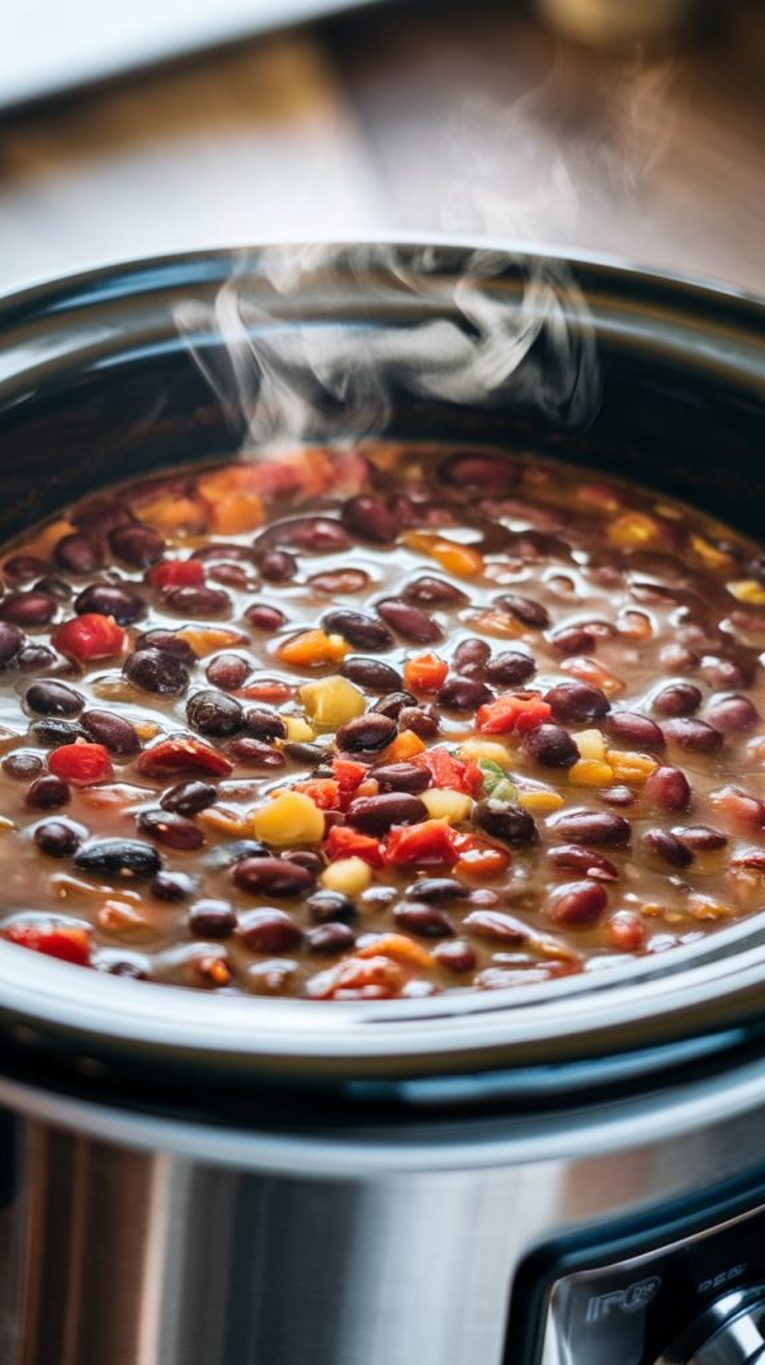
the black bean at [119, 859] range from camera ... 40 cm
